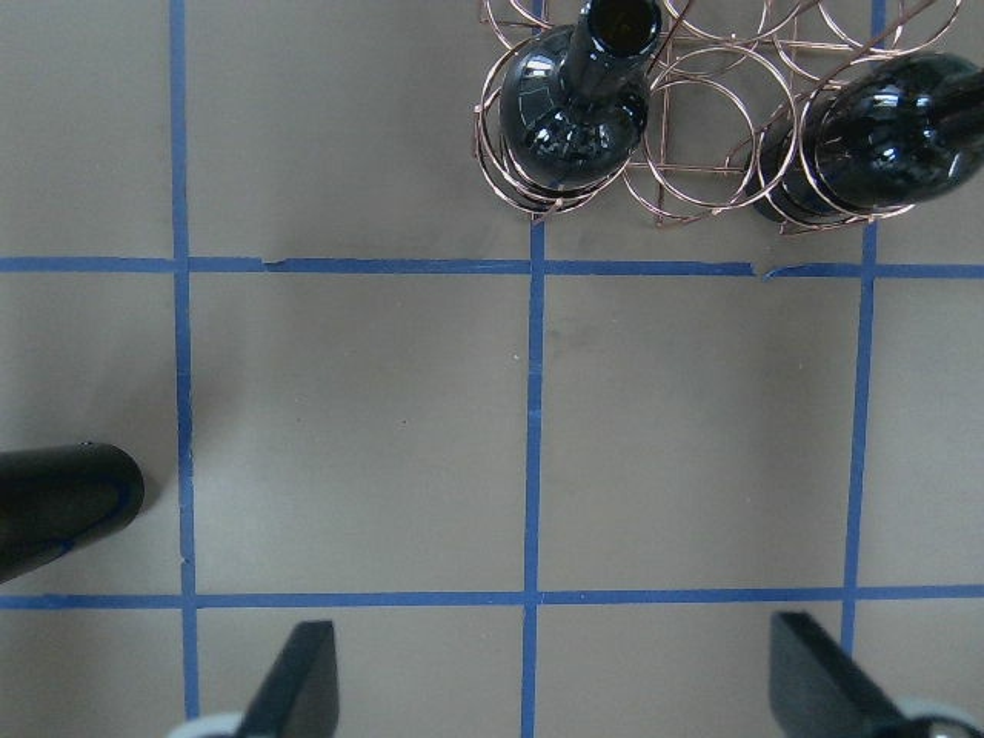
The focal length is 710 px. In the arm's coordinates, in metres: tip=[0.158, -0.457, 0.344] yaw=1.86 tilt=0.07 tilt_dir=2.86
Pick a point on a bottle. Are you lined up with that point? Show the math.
Bottle: at (575, 88)
Going straight down, the gripper lands at: (497, 433)
Offset right in the image ≈ 0.028 m
Offset up in the image ≈ 0.167 m
Image right, in the arm's axes = (cos(yaw), sin(yaw)) = (cos(1.86), sin(1.86)) = (-0.285, 0.958)
Image up, in the arm's axes = (-sin(yaw), cos(yaw)) = (-0.958, -0.285)
Move = offset right × image right + offset up × image up = 0.028 × (-0.285, 0.958) + 0.167 × (-0.958, -0.285) = (-0.168, -0.021) m
Target = tip + move = (0.158, -0.457) + (-0.168, -0.021) = (-0.010, -0.478) m
Distance to move = √((-0.168)² + (-0.021)²) = 0.169 m
Lined up (within 0.02 m)? 0.169 ≥ 0.02, so no
